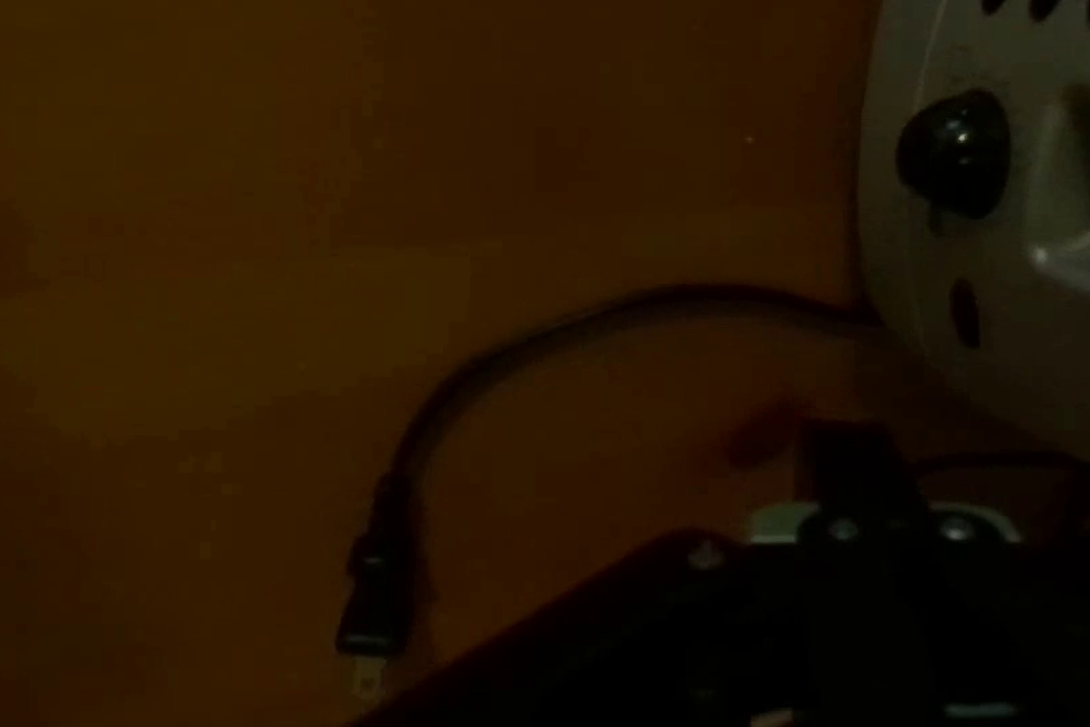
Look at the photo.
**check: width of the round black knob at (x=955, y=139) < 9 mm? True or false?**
false

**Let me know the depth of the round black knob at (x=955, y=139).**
about 197 mm

